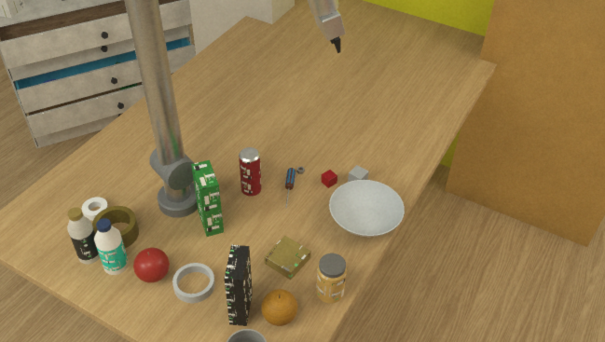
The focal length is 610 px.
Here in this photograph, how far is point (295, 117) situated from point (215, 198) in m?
0.505

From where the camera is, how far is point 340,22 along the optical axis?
1536 millimetres

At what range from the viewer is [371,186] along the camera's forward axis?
159.0cm

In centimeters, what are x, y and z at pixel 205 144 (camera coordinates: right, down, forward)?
(-27.7, -7.5, 174.3)

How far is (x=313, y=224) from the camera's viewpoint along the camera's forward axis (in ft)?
5.055

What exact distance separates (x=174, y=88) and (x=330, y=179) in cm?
63.8

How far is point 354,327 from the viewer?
2.082m

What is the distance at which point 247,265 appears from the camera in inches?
49.76

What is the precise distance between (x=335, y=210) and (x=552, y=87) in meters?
0.952

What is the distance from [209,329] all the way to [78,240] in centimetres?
36.0

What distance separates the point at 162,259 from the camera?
1376 mm

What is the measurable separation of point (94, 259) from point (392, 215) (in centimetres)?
73.2

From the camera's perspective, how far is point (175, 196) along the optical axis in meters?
1.518

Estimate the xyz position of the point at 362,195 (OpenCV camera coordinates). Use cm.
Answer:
(15.6, 6.3, 159.3)

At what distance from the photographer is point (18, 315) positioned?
6.854ft

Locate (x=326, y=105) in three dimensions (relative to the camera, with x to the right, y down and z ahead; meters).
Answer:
(0.075, -0.202, 1.880)

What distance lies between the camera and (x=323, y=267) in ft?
4.293
